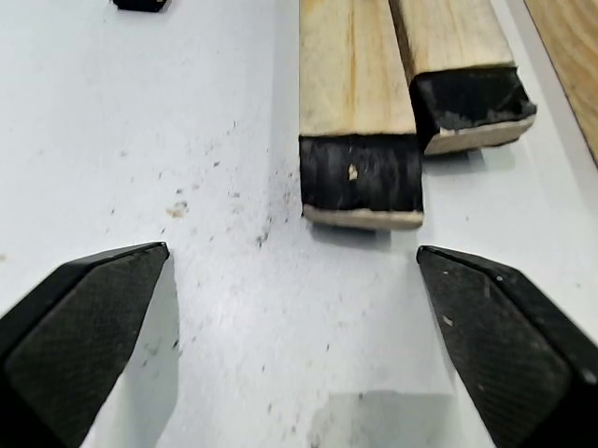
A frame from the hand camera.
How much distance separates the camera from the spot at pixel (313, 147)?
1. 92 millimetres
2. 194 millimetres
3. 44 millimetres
1
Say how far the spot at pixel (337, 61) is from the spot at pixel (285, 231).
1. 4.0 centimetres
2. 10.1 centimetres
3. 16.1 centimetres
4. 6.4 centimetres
4
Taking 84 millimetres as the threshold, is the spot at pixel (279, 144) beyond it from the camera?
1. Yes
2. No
1
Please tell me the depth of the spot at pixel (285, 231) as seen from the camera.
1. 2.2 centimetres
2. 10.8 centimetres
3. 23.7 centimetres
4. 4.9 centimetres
2
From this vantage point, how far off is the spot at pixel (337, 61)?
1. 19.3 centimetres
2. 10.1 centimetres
2
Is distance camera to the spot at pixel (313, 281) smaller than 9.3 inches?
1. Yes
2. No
1
